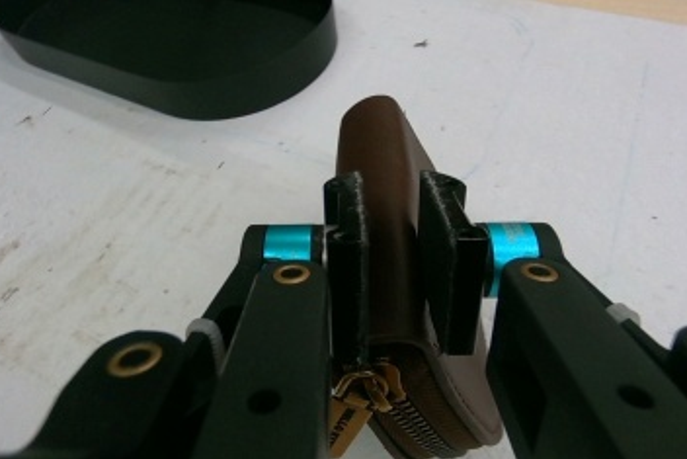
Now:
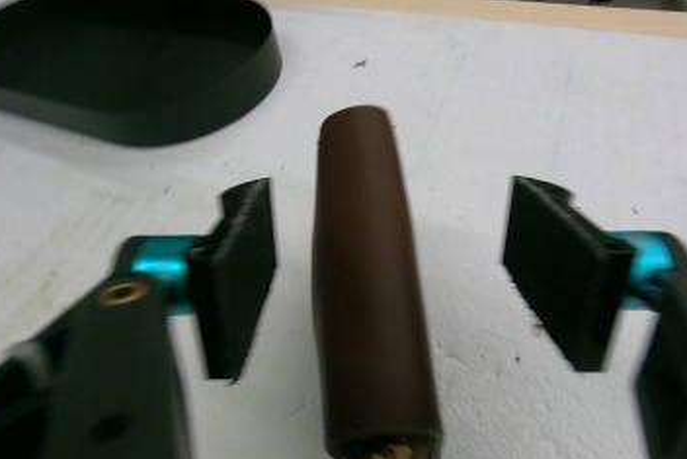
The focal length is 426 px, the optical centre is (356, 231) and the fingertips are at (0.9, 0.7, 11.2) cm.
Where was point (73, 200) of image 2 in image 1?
[124, 170]
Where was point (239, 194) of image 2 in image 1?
[345, 185]
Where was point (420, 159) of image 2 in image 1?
[486, 152]
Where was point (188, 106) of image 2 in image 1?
[245, 80]
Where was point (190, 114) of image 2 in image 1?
[246, 88]
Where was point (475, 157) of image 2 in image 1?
[544, 155]
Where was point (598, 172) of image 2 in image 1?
[676, 181]
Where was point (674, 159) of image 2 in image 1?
out of view
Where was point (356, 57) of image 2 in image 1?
[416, 37]
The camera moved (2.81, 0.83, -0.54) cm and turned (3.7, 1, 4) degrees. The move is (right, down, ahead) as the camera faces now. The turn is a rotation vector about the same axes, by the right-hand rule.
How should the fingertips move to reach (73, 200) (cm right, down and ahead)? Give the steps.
Same point in image 1: (124, 170)
Lens distortion: small
With the camera's turn undone = (124, 170) rotated by (-3.7, -1, -4) degrees = (113, 214)
Shift in x = 113 - 73 = 40 px
Pixels from centre = 113 - 356 = -243 px
Depth = (focal length * move right - pixels from centre * move ahead) / shift = (426 * 2.81 - (-243) * (-0.54)) / 40 = (1197.06 - 131.22) / 40 = 1065.84 / 40 = 26.6 cm
Right of the camera: about -17.9 cm
Down from the camera: about -2.0 cm
Offset = (right, down, depth) - fingertips = (-17.9, -2.0, 26.6) - (0.9, 0.7, 11.2) = (-18.8, -2.7, 15.4) cm
Between the fingers? no
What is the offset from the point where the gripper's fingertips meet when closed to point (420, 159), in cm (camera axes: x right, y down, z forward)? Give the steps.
Same point in image 1: (486, 152)
Lens distortion: small
With the camera's turn undone = (486, 152) rotated by (-3.7, -1, -4) degrees = (472, 172)
Shift in x = 472 - 420 = 52 px
Pixels from centre = 472 - 356 = 116 px
Depth = (focal length * move right - pixels from centre * move ahead) / shift = (426 * 2.81 - 116 * (-0.54)) / 52 = (1197.06 - (-62.64)) / 52 = 1259.7 / 52 = 24.2 cm
Right of the camera = (x - centre x) * depth / focal length = (420 - 356) * 24.2 / 426 = 3.6 cm
Down from the camera = (y - centre y) * depth / focal length = (159 - 231) * 24.2 / 426 = -4.1 cm
Offset = (right, down, depth) - fingertips = (3.6, -4.1, 24.2) - (0.9, 0.7, 11.2) = (2.7, -4.8, 13.0) cm
Between the fingers? no
